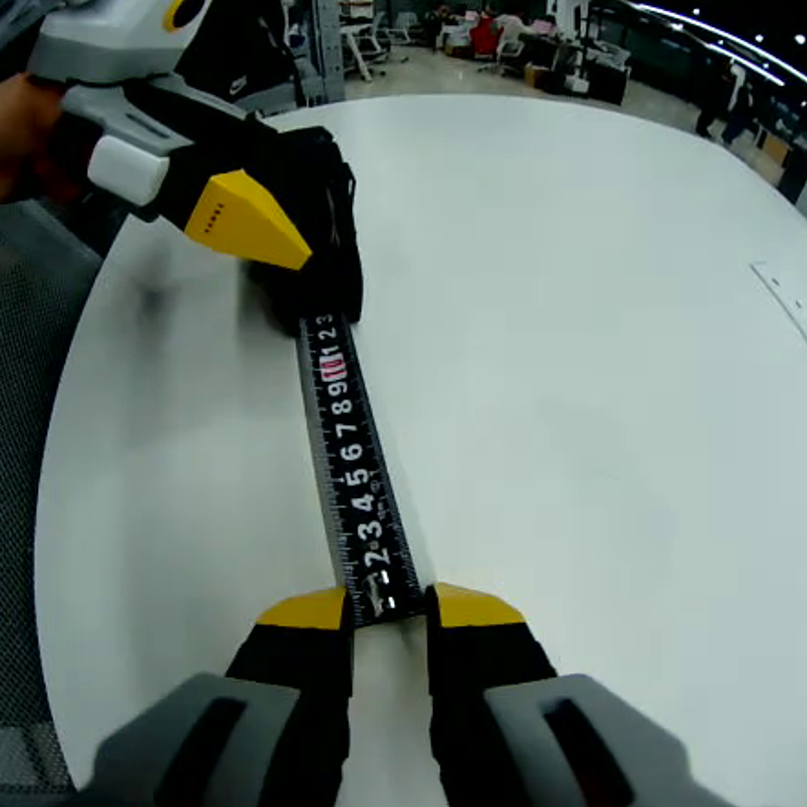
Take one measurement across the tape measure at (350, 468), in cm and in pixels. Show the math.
True size ≈ 2.5 cm
Edges: (317, 478), (384, 459)
Size in the image = √((384 − 317)² + (478 − 459)²) = 70 px
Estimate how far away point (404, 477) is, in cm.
14.9
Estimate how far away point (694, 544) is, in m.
0.12
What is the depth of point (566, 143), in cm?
33.6
